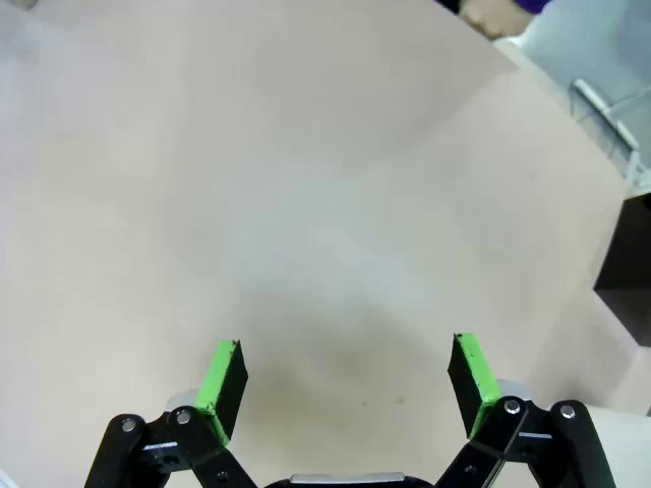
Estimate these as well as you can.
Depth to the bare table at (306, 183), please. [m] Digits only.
0.256
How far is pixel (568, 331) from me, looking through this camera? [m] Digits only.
0.272
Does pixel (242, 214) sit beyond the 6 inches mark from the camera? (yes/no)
yes
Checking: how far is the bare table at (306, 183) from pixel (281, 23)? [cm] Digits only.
14.5
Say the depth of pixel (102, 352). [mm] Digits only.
227
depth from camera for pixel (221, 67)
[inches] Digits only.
10.1
